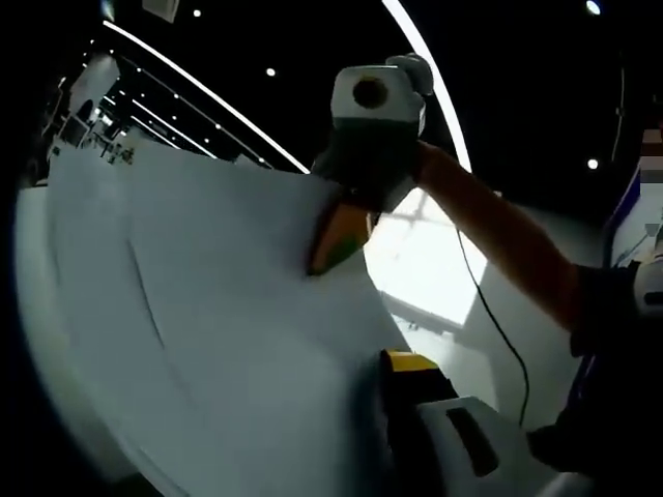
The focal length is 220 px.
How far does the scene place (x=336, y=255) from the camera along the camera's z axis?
0.13 m

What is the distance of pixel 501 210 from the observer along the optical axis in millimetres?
174

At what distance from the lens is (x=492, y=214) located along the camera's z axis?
17.7cm

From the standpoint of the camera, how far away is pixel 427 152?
188 millimetres
